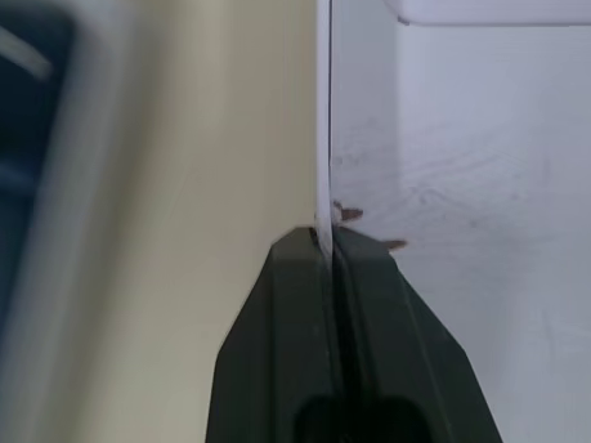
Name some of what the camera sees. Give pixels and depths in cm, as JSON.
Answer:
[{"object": "lid", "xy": [514, 220], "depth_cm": 11.1}]

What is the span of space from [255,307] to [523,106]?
0.081 metres

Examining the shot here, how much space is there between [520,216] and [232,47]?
3.02 inches

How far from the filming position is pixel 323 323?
67 millimetres

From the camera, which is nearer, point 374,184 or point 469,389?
point 469,389

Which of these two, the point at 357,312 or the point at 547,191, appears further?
the point at 547,191

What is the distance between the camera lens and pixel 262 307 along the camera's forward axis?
0.071 meters

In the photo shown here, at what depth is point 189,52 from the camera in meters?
0.124

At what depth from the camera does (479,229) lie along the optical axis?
11.0 centimetres

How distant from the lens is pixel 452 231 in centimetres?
11.0

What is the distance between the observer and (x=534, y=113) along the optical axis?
115 mm

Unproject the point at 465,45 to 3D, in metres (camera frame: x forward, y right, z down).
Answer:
(0.115, 0.038, -0.040)

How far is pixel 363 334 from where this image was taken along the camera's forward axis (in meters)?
0.066

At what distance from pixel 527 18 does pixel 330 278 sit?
82 mm

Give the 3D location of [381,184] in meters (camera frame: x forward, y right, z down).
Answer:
(0.109, 0.018, -0.008)

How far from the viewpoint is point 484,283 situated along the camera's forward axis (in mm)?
110

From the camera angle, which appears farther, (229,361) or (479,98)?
(479,98)

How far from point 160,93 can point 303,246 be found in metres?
0.065
